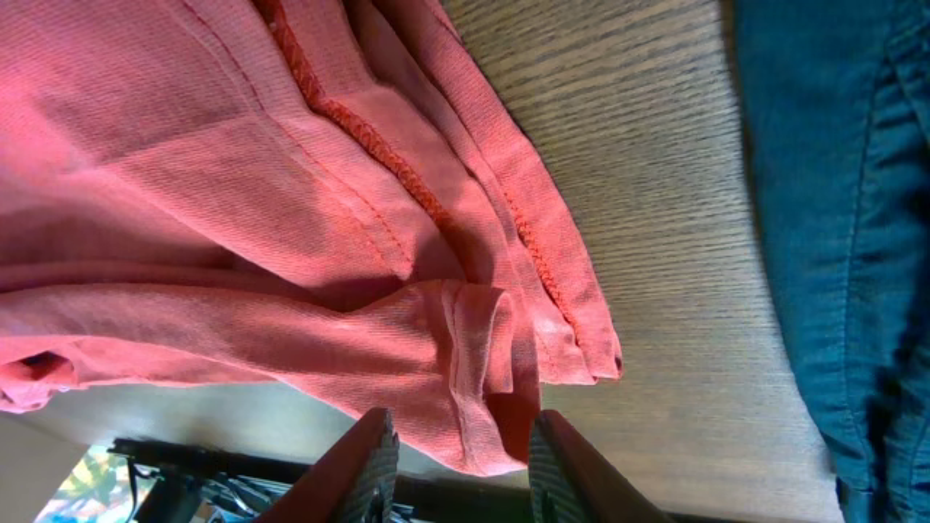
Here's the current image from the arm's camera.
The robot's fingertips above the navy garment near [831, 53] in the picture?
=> No.
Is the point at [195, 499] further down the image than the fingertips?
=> Yes.
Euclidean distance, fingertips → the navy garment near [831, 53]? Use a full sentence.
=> The distance separating the navy garment from the fingertips is 9 centimeters.
